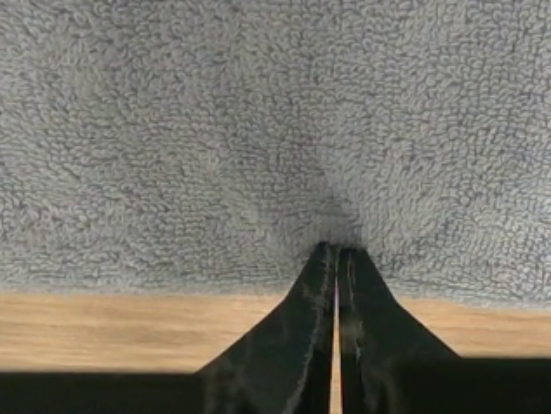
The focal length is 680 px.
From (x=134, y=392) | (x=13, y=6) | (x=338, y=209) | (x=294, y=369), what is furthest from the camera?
(x=338, y=209)

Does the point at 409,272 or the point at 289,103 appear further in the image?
the point at 409,272

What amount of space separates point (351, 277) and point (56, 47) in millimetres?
65

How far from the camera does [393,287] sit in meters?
0.15

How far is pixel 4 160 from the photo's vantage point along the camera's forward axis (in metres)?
0.13

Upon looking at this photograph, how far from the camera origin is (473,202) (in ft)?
0.45

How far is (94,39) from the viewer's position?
0.12 meters

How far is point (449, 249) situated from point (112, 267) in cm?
7.2

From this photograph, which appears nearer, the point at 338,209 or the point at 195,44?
the point at 195,44

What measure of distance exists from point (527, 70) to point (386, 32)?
2.7cm

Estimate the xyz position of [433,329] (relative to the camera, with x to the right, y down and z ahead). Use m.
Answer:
(0.040, 0.031, 0.168)

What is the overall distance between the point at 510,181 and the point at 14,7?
9.5cm

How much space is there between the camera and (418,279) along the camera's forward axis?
0.15 metres

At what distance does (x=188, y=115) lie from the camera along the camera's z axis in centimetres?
12.5

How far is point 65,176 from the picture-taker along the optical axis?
0.14 meters

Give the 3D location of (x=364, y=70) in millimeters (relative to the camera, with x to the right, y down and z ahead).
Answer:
(16, -24, 118)

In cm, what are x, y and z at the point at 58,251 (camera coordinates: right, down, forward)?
(-4.5, 0.9, 14.8)

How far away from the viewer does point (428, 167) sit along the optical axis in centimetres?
13.1

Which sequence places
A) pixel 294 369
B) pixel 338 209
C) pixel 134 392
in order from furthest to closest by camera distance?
pixel 338 209
pixel 294 369
pixel 134 392

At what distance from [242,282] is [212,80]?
51 mm

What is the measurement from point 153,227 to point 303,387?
0.07m

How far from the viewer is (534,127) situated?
0.12 meters

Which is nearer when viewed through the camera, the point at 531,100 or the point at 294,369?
the point at 294,369
